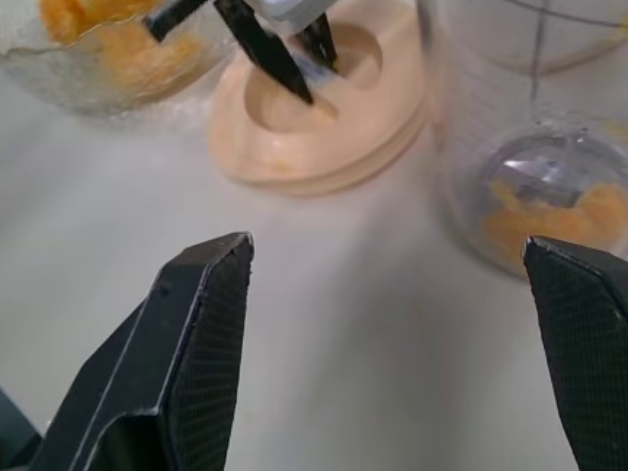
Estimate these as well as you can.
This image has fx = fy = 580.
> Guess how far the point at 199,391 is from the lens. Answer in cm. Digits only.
6.8
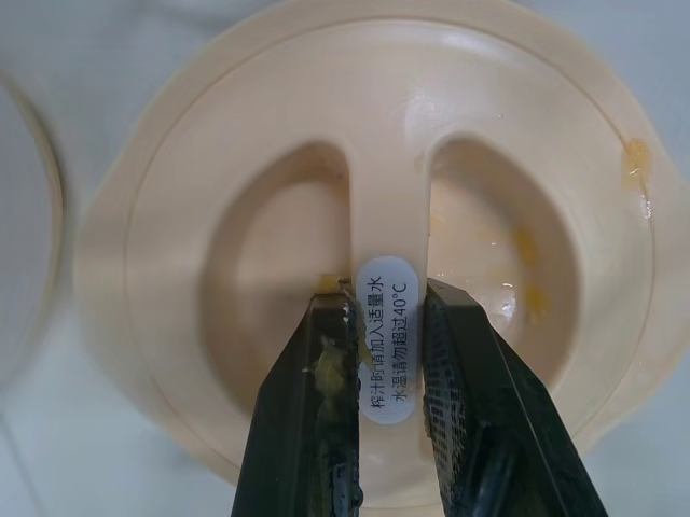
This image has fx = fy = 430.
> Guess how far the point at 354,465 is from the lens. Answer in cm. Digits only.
6.9
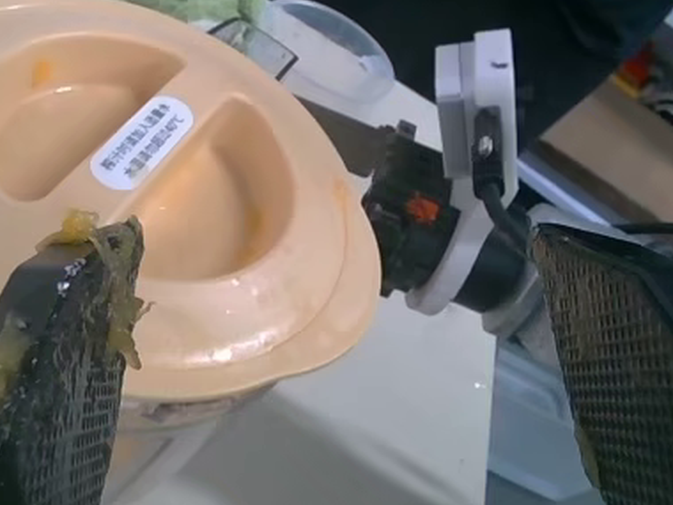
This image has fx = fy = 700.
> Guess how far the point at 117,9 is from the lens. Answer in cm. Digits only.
21.7
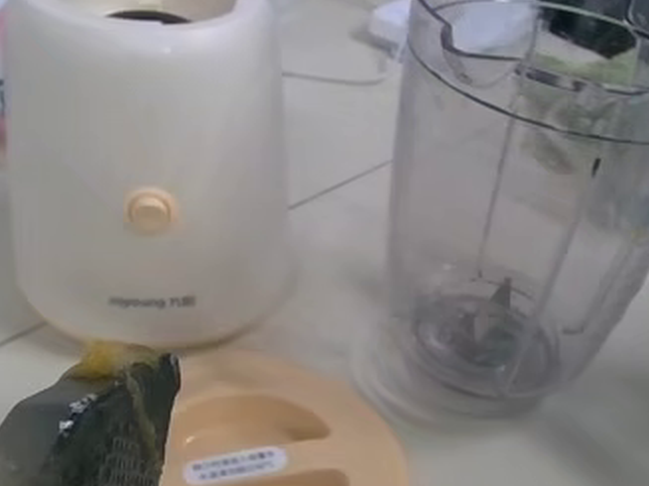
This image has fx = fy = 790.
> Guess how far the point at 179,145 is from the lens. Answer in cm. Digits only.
32.1
